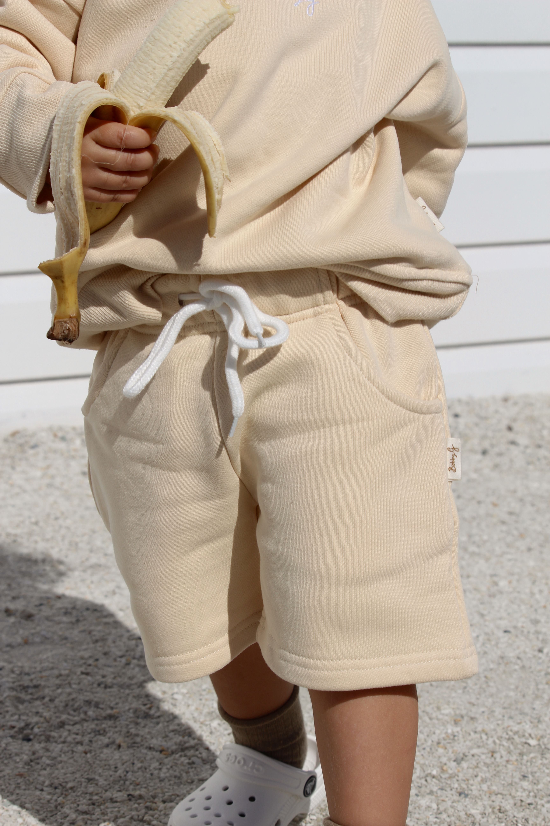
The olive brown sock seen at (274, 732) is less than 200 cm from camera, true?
Yes.
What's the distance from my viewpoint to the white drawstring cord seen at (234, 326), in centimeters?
76
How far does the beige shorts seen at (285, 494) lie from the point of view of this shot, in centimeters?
77
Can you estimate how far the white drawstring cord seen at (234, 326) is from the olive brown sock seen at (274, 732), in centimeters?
38
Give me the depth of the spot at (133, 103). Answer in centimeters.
75
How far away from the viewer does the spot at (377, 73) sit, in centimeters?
77
